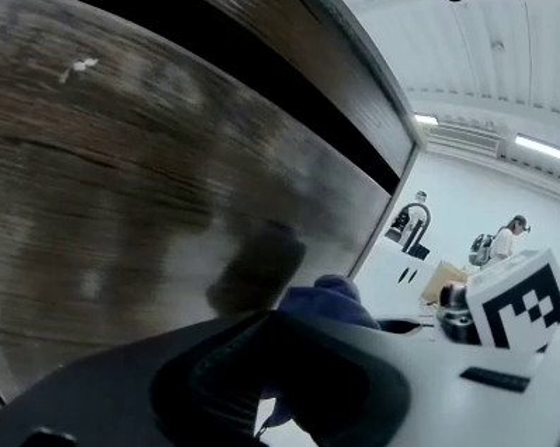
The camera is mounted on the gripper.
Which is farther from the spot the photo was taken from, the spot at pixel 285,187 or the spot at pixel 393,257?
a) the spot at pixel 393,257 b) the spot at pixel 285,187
a
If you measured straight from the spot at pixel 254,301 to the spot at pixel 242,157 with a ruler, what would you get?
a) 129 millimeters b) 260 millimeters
a
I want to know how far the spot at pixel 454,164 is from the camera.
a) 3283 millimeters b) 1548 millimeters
a
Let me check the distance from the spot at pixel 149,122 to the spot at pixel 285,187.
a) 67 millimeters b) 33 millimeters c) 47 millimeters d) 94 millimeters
d
